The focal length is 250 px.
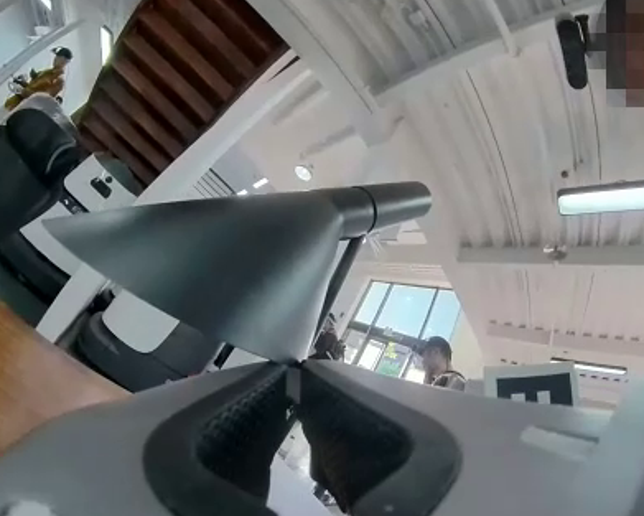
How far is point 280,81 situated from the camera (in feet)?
4.405

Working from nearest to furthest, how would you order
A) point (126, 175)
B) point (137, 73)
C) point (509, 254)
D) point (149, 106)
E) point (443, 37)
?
1. point (443, 37)
2. point (126, 175)
3. point (137, 73)
4. point (149, 106)
5. point (509, 254)

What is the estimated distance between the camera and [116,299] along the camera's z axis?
1162mm

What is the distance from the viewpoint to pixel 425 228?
2.317 m

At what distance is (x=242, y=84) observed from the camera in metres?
1.721

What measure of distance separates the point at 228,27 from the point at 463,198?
2471 mm

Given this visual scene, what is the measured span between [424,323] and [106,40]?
8521 millimetres

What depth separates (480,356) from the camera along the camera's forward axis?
16.638 feet

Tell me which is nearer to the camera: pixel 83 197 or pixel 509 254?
pixel 83 197

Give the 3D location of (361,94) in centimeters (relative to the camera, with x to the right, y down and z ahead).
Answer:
(29.8, -112.6, 153.0)

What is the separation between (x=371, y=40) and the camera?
134.7 cm

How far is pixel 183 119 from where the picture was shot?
191.3cm

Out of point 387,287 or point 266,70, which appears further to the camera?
point 387,287

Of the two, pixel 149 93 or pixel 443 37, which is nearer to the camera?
pixel 443 37

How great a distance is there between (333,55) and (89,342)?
7.378ft

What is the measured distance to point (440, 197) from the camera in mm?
2239

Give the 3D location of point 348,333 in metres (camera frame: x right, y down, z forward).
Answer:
(0.871, 2.451, 7.929)

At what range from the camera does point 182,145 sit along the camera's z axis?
6.821 ft

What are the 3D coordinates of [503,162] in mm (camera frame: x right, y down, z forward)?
(1391, -697, 1622)

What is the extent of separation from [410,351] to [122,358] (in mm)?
6745

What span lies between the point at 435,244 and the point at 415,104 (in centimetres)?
137.8

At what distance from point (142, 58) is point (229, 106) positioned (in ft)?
3.107

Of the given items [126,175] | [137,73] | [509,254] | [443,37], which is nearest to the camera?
[443,37]
